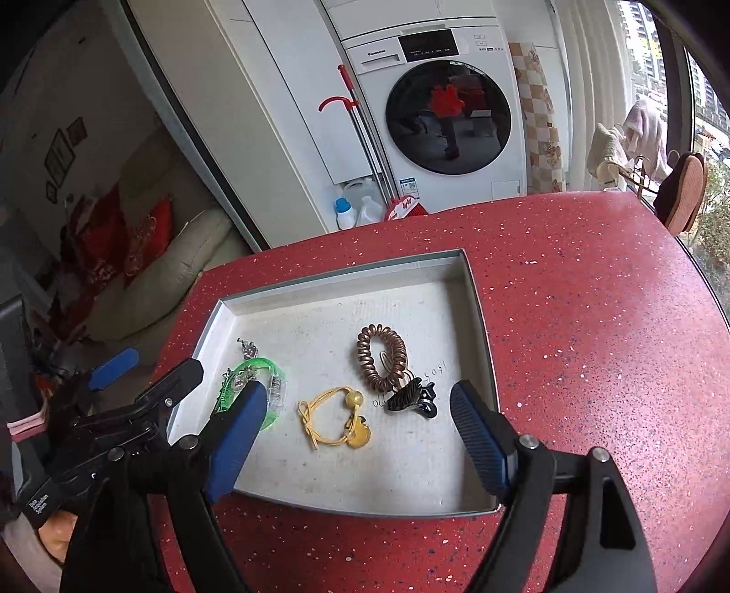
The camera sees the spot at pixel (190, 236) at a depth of 33.7 inches.
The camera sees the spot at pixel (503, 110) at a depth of 29.9 inches.
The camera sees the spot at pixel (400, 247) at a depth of 12.9 inches.
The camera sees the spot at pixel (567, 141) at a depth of 32.6 inches.
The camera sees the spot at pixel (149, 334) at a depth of 38.5 inches.
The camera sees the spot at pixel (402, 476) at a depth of 6.6 inches.
